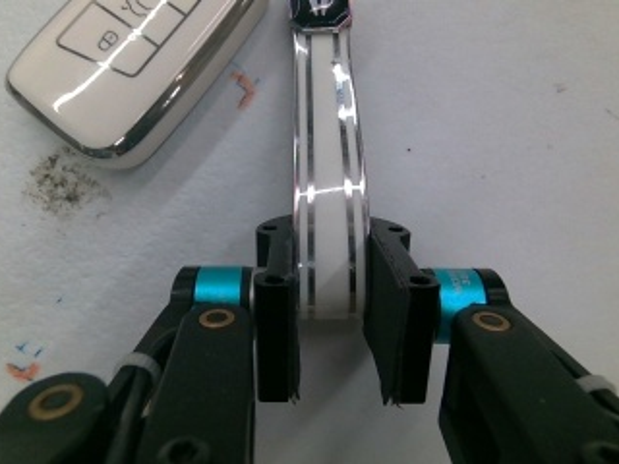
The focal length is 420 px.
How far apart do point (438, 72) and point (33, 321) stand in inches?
5.20

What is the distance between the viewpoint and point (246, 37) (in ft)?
0.383

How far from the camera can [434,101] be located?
4.65 inches

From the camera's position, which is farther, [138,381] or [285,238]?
[285,238]

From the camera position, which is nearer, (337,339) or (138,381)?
(138,381)

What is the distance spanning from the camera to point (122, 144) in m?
0.101

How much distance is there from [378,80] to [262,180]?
0.043 metres

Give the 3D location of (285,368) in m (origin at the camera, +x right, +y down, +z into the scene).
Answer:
(-0.004, 0.025, 0.076)

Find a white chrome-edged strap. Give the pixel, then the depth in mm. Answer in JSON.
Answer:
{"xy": [325, 145], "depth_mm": 93}

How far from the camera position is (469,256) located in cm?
11.6

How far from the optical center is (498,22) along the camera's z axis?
12.0cm

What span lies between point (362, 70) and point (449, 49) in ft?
0.083

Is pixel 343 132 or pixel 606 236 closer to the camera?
pixel 343 132

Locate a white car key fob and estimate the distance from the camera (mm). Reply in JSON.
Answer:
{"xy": [126, 62], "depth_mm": 101}

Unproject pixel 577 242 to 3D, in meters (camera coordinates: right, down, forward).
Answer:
(0.073, 0.003, 0.117)

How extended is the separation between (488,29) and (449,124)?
0.096 ft

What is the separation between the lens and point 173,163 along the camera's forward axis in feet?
0.378

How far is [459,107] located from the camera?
0.118 meters

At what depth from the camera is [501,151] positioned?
0.387 feet
